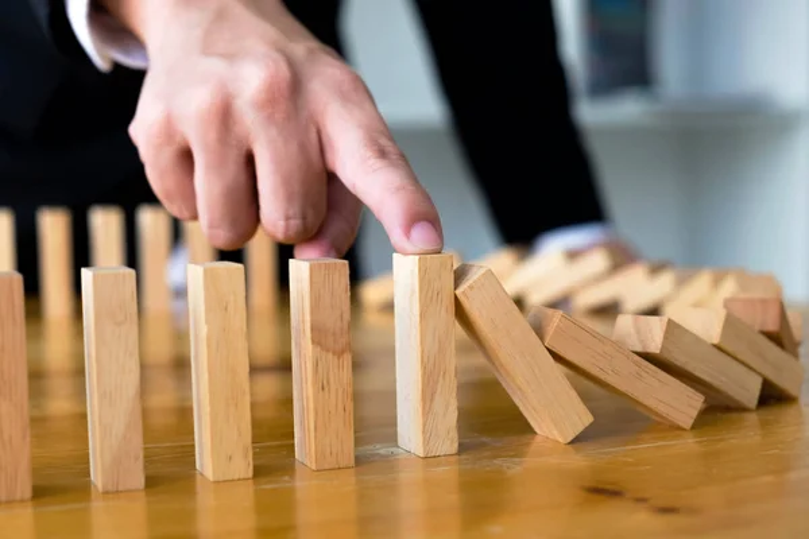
(1) How broad is the fallen wooden block near [518, 356]? A rough figure will do. Spell it out.
Solution: two centimetres
(2) Estimate the real-world distance between the fallen wooden block near [518, 356] and the standing wooden block near [113, 379]. A rough figure will do. Spell it out.
Solution: fifteen centimetres
(3) how long the fallen wooden block near [518, 356] is? A rough figure will do. Spell it out.
Solution: seven centimetres
(4) What depth would a depth sensor at the camera report for the fallen wooden block near [518, 356]? A rough figure will do. Spell it out.
Solution: fifty-seven centimetres
(5) Give an estimate of the overall length of the standing wooden block near [113, 379]. A rough figure will do. Spell it out.
Solution: seven centimetres
